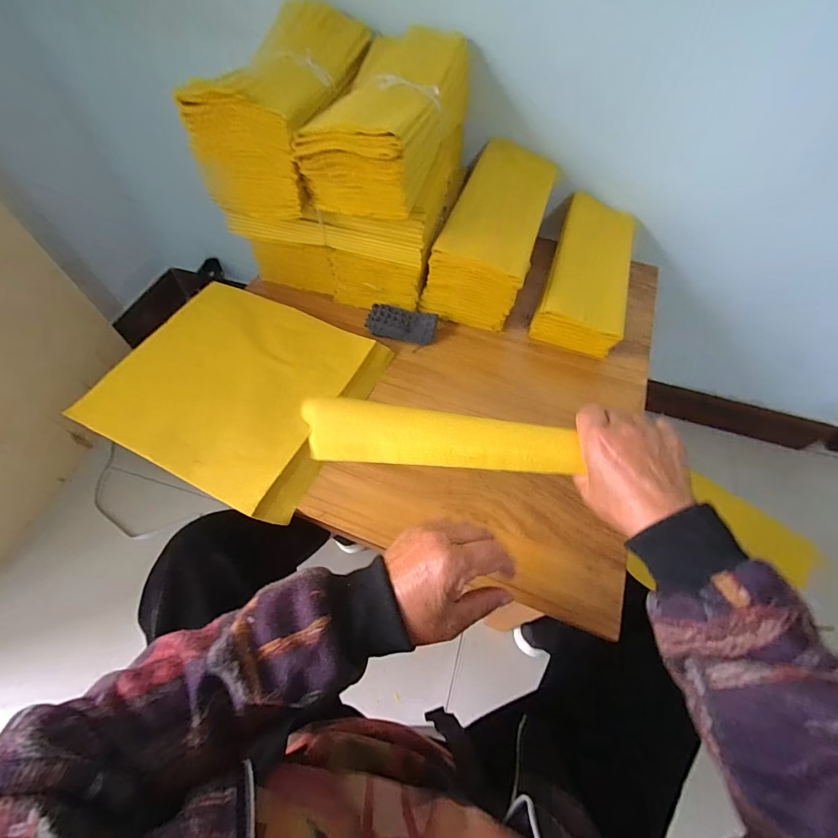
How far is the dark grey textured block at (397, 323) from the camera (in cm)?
63.5
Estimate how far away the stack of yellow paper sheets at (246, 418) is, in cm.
56.5
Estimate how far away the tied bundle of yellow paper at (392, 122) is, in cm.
56.6
